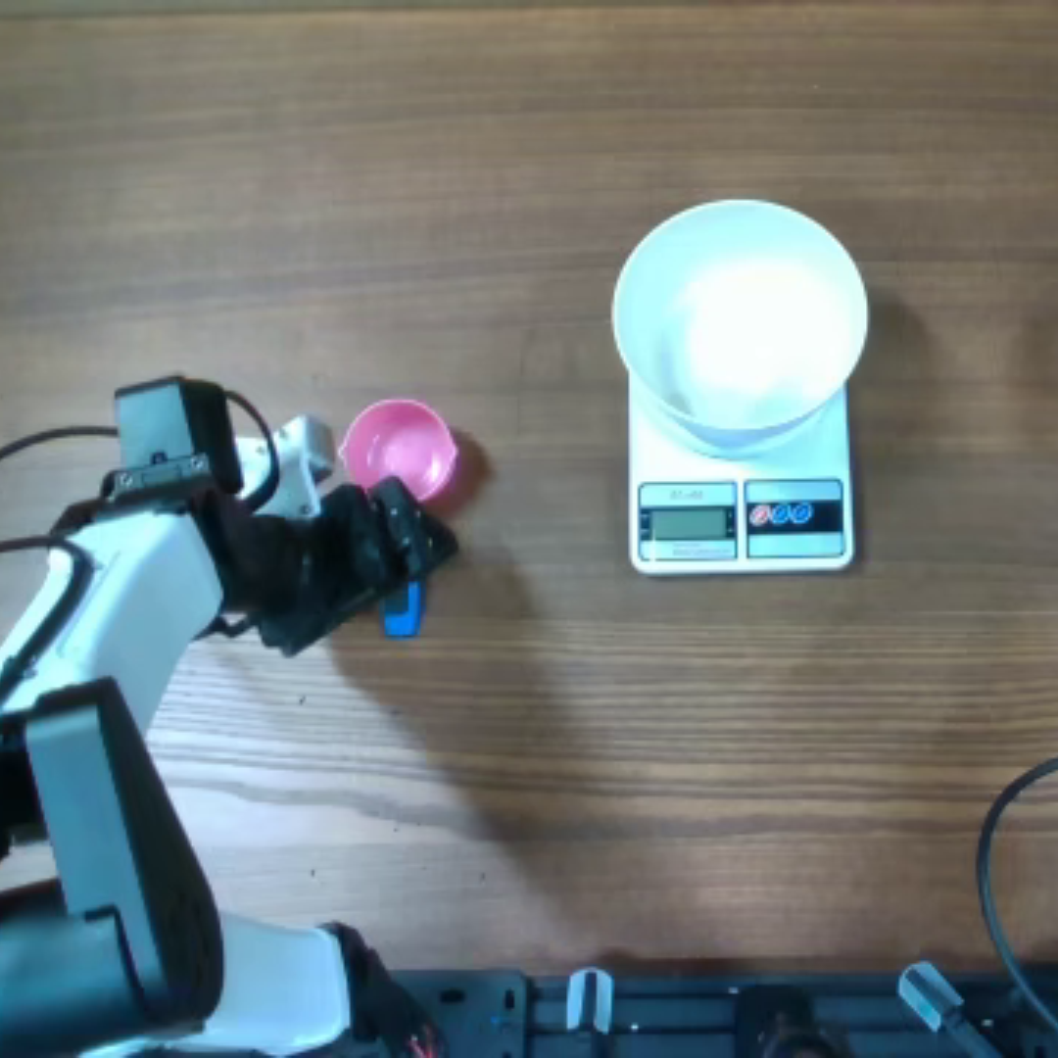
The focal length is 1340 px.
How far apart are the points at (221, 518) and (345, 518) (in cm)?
15.1
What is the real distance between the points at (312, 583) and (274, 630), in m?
0.06
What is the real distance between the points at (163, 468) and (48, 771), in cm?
29.6
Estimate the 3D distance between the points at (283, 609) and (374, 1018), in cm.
23.4
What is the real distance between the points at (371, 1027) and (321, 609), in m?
0.24
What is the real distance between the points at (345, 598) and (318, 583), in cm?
2.2
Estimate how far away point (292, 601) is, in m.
0.78
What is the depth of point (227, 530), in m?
0.66
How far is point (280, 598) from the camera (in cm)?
76.5
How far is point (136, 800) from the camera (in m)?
0.45
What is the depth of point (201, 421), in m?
0.73
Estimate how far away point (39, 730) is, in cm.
44.5
